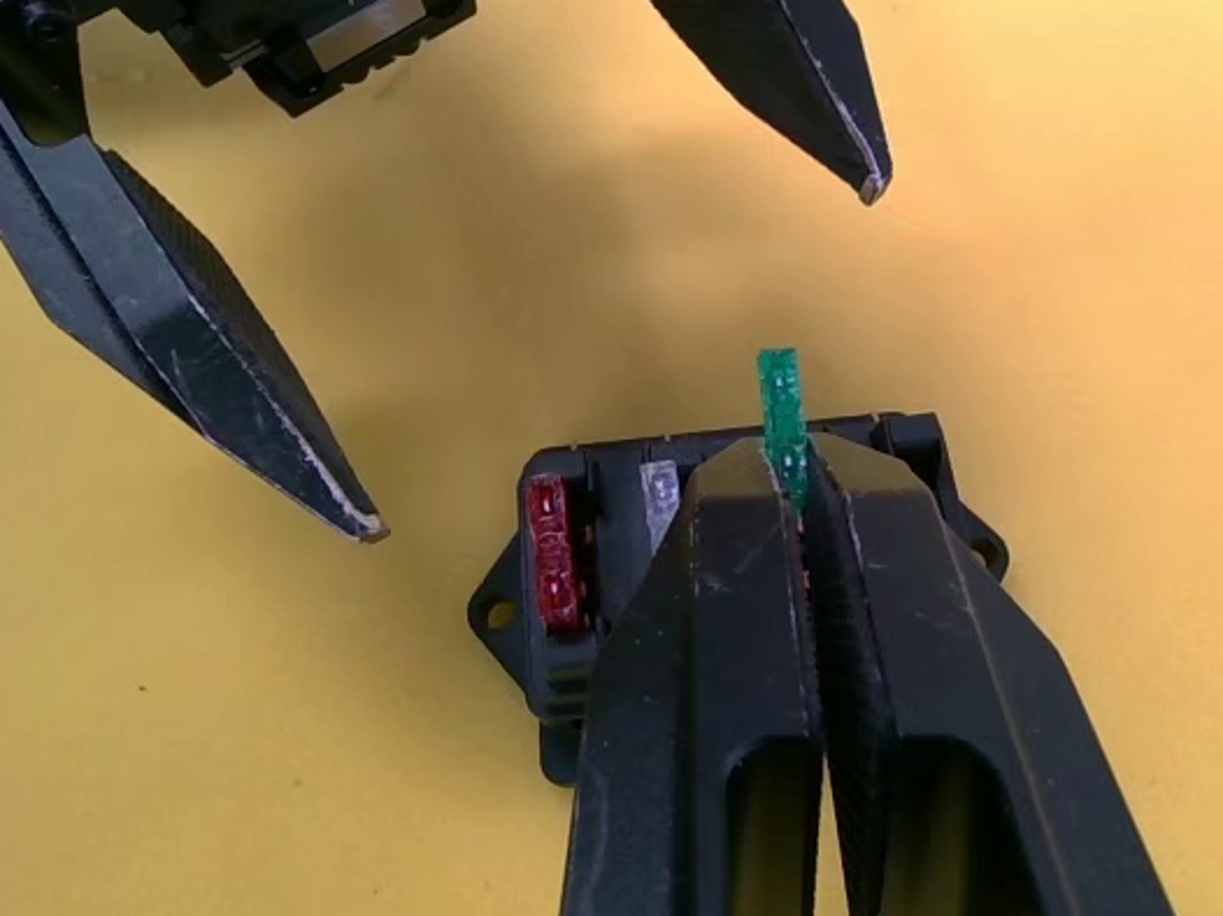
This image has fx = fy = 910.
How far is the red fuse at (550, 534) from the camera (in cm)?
12.6
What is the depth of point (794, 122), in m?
0.128
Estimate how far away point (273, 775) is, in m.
0.132
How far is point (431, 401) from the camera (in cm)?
16.0
